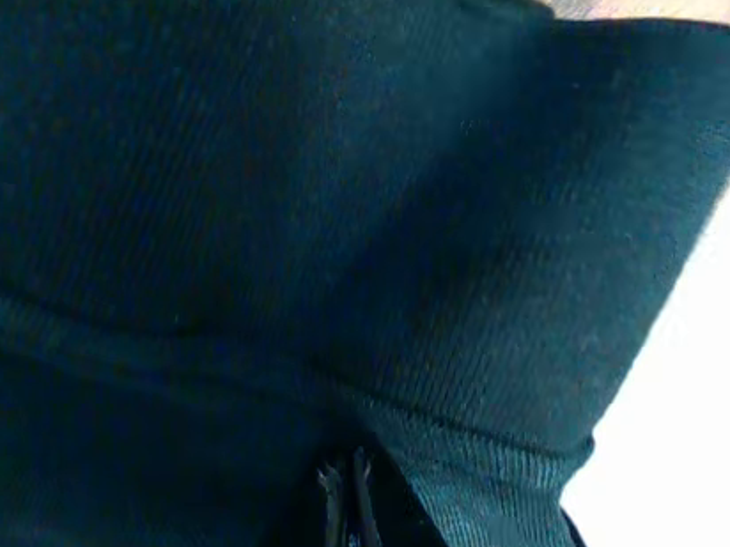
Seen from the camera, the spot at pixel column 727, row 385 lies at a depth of 14.6 cm.
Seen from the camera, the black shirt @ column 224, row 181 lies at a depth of 10.2 cm.
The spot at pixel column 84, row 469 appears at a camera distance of 10.9 cm.
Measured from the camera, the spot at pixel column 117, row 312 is 10.4 cm away.
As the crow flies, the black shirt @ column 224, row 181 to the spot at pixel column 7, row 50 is 3.9 cm.
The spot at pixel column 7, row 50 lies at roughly 9.0 cm from the camera.
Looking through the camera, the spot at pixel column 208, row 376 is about 10.9 cm away.
